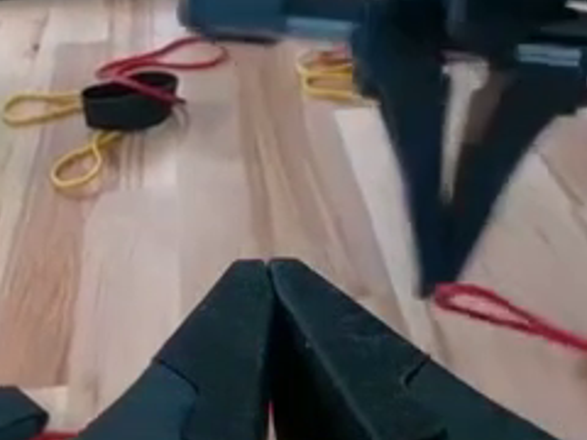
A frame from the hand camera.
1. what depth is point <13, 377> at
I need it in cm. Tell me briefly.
In camera coordinates, point <13, 377> has a depth of 29.9 centimetres.
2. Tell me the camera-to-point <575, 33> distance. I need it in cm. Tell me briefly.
Point <575, 33> sits 23.5 centimetres from the camera.
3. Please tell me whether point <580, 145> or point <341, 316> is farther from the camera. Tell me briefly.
Comparing point <580, 145> with point <341, 316>, the object at greater depth is point <580, 145>.
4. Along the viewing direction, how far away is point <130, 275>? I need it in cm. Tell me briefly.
The depth of point <130, 275> is 34.3 centimetres.
